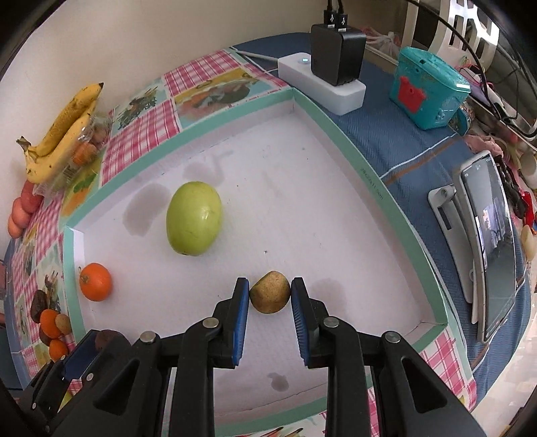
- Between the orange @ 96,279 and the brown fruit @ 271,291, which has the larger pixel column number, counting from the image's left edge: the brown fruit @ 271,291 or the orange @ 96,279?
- the brown fruit
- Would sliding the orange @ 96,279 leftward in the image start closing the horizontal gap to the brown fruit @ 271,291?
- no
